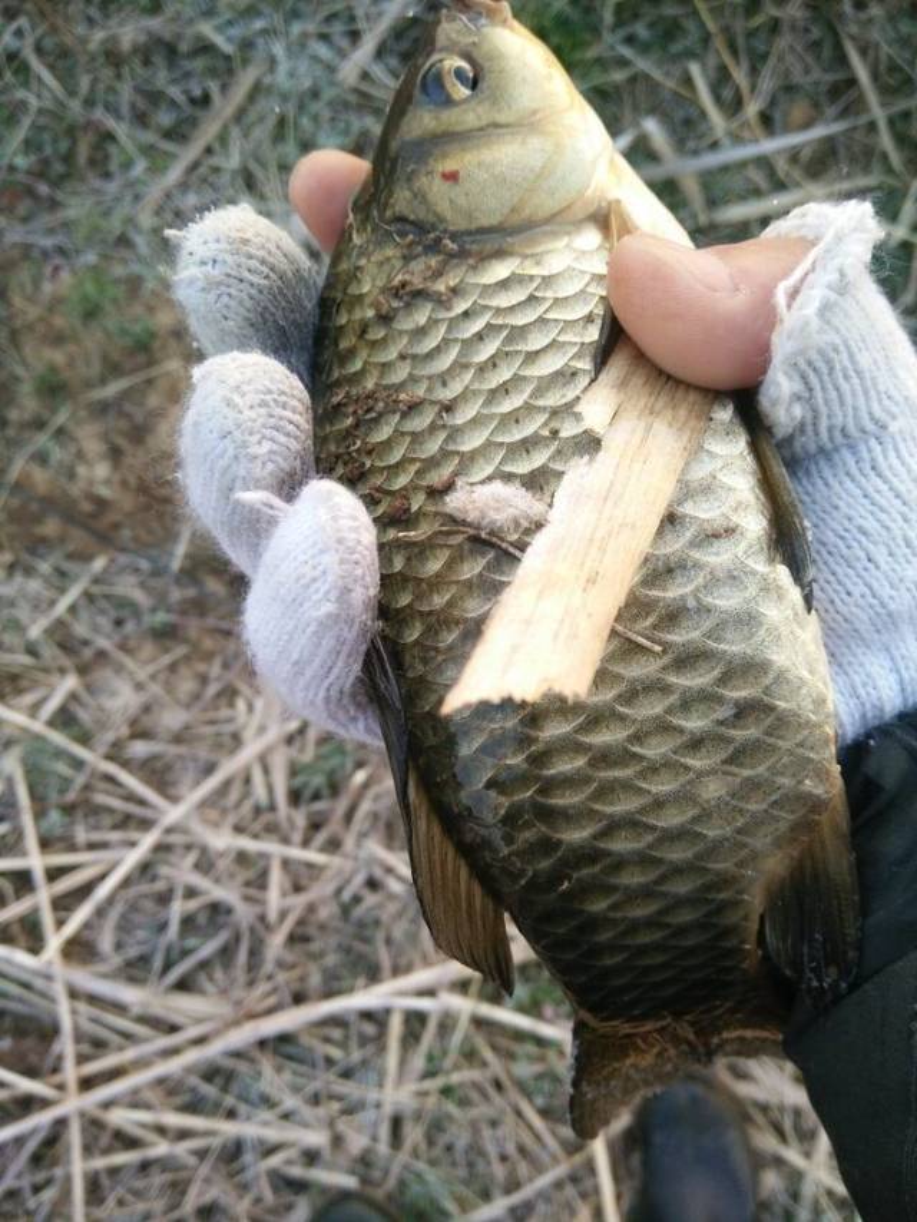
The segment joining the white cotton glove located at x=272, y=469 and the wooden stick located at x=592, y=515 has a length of 5.1 cm.
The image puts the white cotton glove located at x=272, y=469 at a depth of 24.7 cm.
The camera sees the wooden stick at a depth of 23.0 cm.
